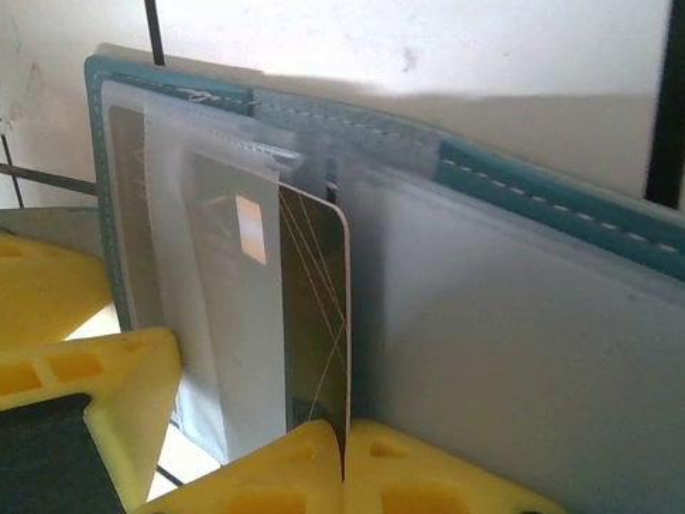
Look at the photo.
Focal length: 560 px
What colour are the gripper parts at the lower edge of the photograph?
Yellow, with some black
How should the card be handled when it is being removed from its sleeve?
The card should be gripped lightly by its exposed edge and slid out slowly, without bending it or tearing the clear plastic.
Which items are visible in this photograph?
The photograph shows an open card holder with clear plastic sleeves, a card partly inside one sleeve, yellow gripper parts and a white surface with dark lines.
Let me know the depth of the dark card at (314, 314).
Approx. 0.096 meters
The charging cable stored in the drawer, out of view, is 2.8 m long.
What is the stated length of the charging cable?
2.8 m
